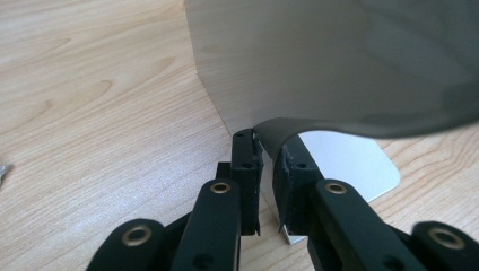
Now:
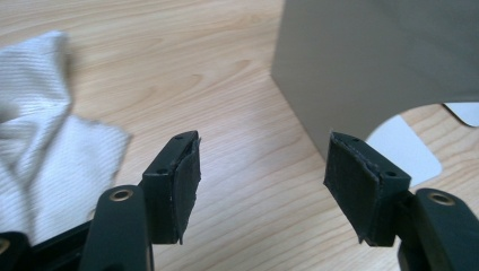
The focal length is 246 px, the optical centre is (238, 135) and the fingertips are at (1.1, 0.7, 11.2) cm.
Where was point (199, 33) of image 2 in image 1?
[117, 28]
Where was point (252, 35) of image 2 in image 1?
[181, 26]
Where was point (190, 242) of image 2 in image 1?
out of view
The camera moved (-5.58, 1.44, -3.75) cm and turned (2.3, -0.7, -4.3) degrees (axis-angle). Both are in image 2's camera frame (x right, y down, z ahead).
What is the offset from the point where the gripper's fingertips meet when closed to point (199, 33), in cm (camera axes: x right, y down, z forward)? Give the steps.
In image 1: (117, 28)
Lens distortion: small
Corrected for the turn = (117, 28) rotated by (-2.3, 0.7, 4.3) degrees = (131, 32)
Shift in x = 131 - 199 = -68 px
Pixels from centre = 131 - 238 = -107 px
Depth = (focal length * move right - pixels from centre * move ahead) / shift = (246 * (-5.58) - (-107) * (-3.75)) / (-68) = (-1372.68 - 401.25) / (-68) = -1773.93 / (-68) = 26.1 cm
Right of the camera = (x - centre x) * depth / focal length = (199 - 238) * 26.1 / 246 = -4.1 cm
Down from the camera = (y - centre y) * depth / focal length = (33 - 135) * 26.1 / 246 = -10.8 cm
Offset = (right, down, depth) - fingertips = (-4.1, -10.8, 26.1) - (1.1, 0.7, 11.2) = (-5.2, -11.5, 14.9) cm
Would closing now pinch that exact spot? no
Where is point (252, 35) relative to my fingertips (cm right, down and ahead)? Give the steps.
In image 1: (181, 26)
Lens distortion: small
Corrected for the turn = (181, 26) rotated by (-2.3, 0.7, 4.3) degrees = (193, 34)
Shift in x = 193 - 252 = -59 px
Pixels from centre = 193 - 238 = -45 px
Depth = (focal length * move right - pixels from centre * move ahead) / shift = (246 * (-5.58) - (-45) * (-3.75)) / (-59) = (-1372.68 - 168.75) / (-59) = -1541.43 / (-59) = 26.1 cm
Right of the camera = (x - centre x) * depth / focal length = (252 - 238) * 26.1 / 246 = 1.5 cm
Down from the camera = (y - centre y) * depth / focal length = (35 - 135) * 26.1 / 246 = -10.6 cm
Offset = (right, down, depth) - fingertips = (1.5, -10.6, 26.1) - (1.1, 0.7, 11.2) = (0.4, -11.3, 14.9) cm
Would closing now pinch that exact spot? no
